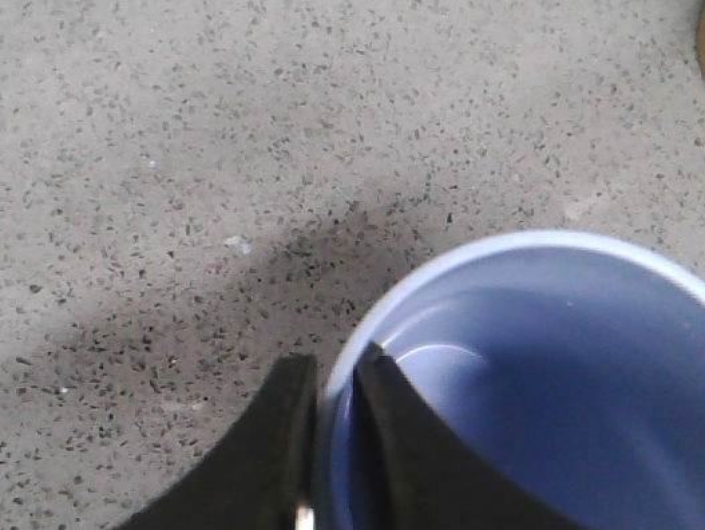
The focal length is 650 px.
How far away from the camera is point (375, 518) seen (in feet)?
0.296

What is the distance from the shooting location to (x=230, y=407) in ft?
0.663

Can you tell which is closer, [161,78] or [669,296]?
[669,296]

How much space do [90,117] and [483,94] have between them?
0.445 ft

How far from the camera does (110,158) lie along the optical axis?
210 mm

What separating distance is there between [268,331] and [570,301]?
96 mm

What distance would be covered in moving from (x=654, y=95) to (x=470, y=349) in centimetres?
13.0

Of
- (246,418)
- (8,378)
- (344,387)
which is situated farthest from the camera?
(8,378)

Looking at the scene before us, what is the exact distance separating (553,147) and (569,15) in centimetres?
5.4

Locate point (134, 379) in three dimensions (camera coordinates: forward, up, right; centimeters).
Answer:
(19.9, -3.5, -6.6)

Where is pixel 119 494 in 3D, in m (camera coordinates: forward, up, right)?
(0.193, -0.067, -0.068)

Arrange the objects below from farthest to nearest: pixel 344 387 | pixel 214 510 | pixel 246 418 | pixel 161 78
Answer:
1. pixel 161 78
2. pixel 344 387
3. pixel 246 418
4. pixel 214 510

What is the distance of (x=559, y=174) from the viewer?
0.772ft

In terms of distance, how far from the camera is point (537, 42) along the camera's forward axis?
0.800 ft

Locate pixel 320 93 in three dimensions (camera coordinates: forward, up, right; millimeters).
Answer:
(226, 60, -11)

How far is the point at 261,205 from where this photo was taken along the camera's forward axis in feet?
0.707

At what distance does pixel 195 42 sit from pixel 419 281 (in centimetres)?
14.1

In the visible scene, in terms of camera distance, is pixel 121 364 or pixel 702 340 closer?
pixel 702 340

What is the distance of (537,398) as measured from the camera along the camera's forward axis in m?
0.182

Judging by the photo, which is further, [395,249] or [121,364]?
[395,249]

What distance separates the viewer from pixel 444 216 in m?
0.226

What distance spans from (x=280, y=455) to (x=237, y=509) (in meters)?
0.013

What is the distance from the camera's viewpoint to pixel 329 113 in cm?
22.6
